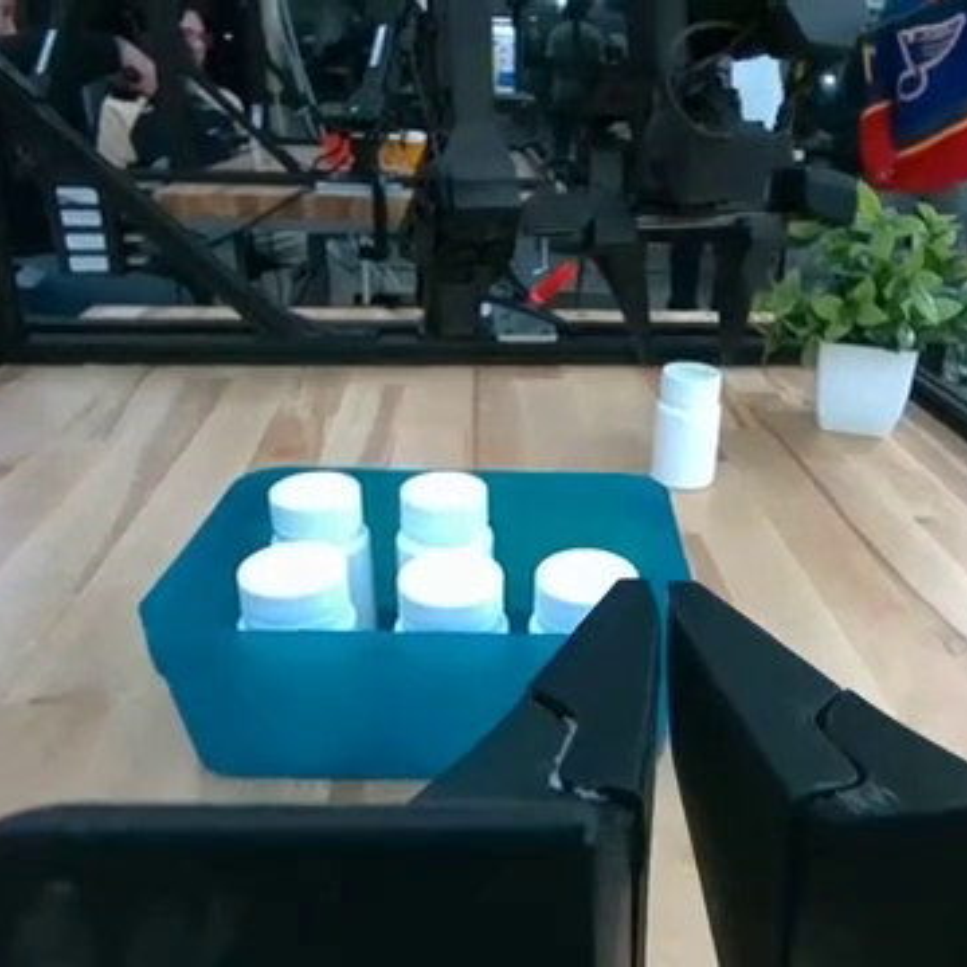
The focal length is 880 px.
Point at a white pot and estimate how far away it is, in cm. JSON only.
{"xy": [866, 390], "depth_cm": 60.7}
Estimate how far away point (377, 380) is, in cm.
69.8
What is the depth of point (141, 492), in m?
0.503
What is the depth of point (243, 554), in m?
0.350
